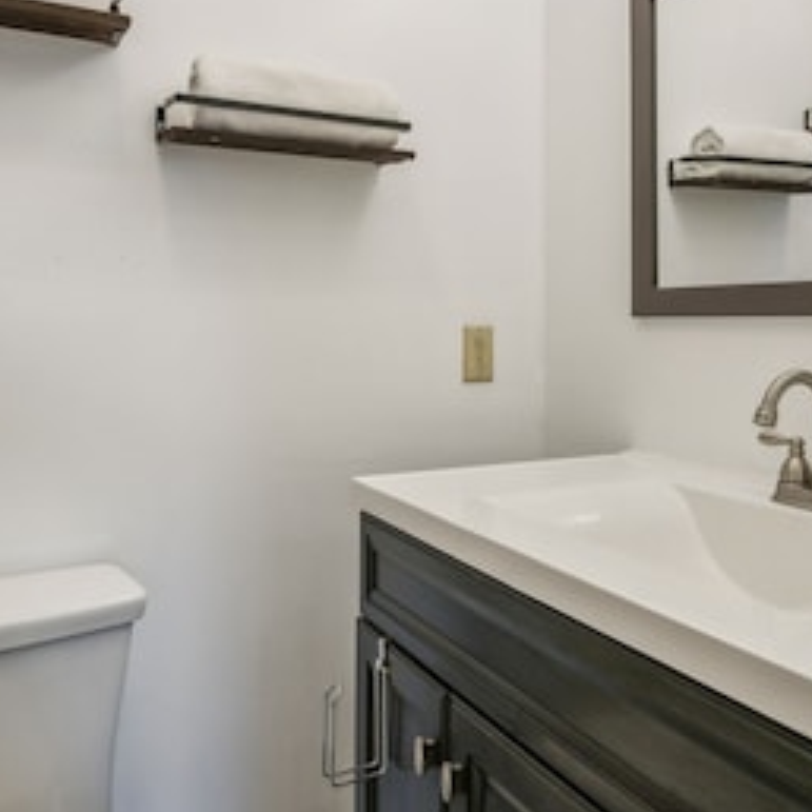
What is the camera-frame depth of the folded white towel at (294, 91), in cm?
143.6
